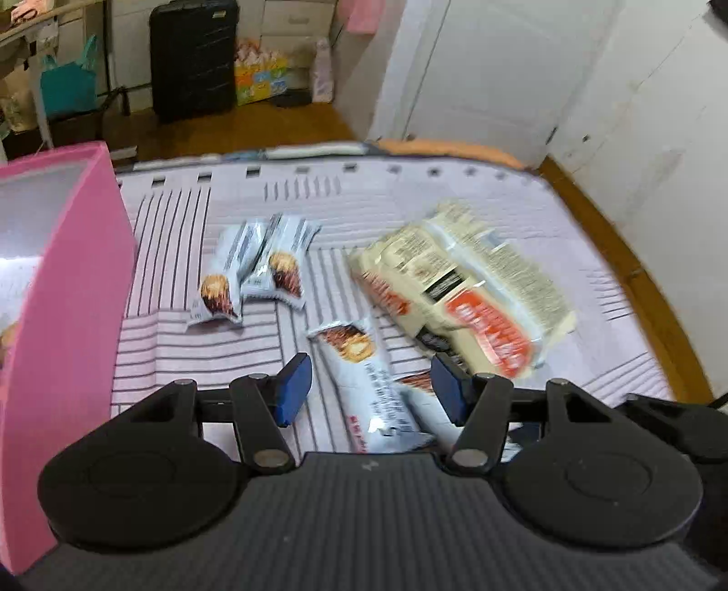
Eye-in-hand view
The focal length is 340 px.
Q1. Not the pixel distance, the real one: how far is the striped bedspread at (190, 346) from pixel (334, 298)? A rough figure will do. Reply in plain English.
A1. ~11 cm

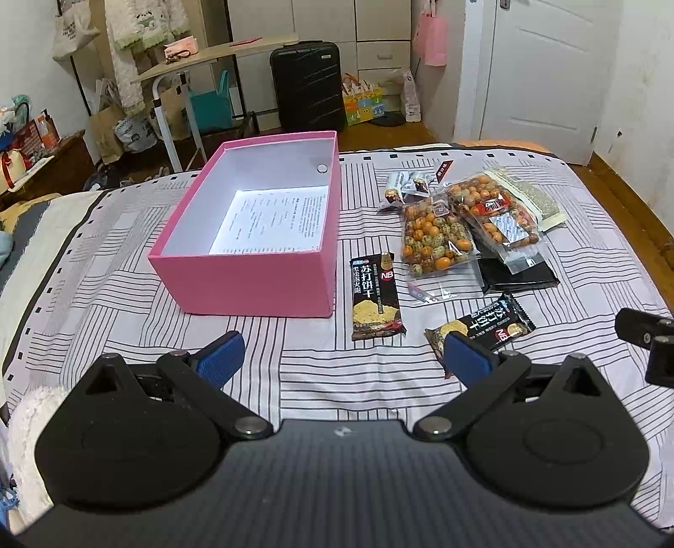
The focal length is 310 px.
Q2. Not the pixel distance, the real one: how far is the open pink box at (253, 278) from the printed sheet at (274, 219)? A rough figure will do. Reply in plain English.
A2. ~21 cm

